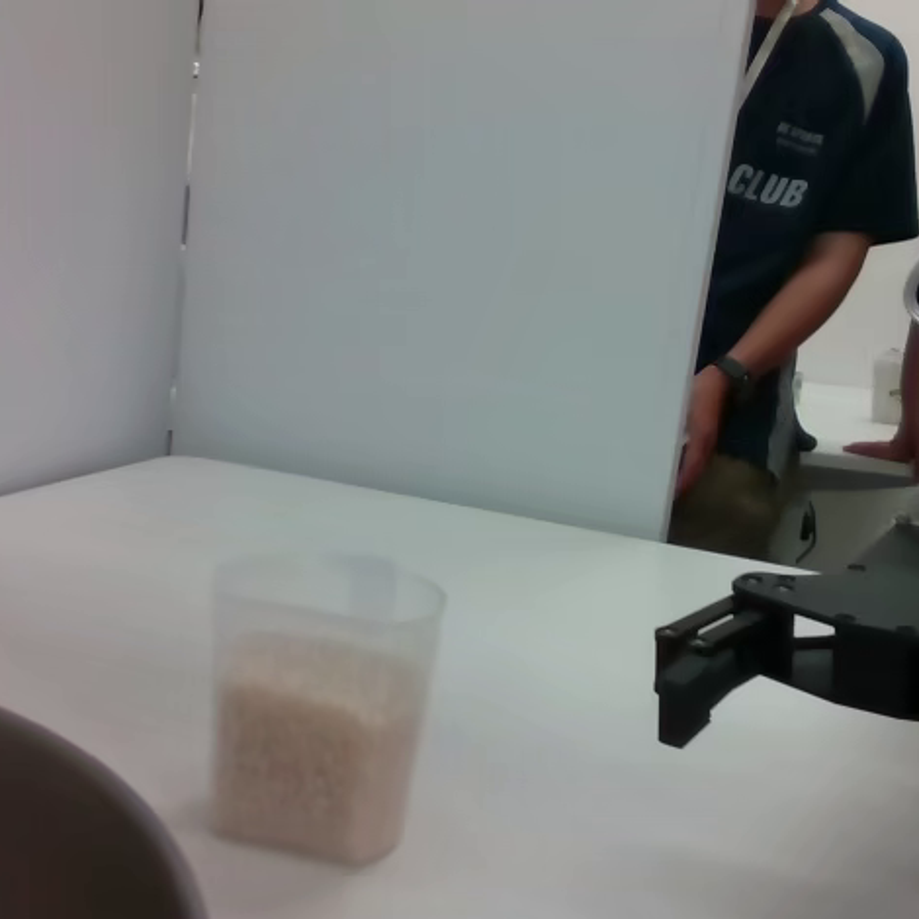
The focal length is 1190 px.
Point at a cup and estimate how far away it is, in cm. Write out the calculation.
Position in the image: (325, 640)
Endpoints: (216, 684), (420, 721)
Size in pixels = sqrt((420 - 216)^2 + (721 - 684)^2) = 207 px
Physical size: about 6.2 cm
Depth = focal length * physical size / size in pixels = 1190 * 6.2 / 207 = 35.6 cm
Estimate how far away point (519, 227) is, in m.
0.826
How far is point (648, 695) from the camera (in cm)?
52.2
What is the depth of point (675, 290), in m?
0.800
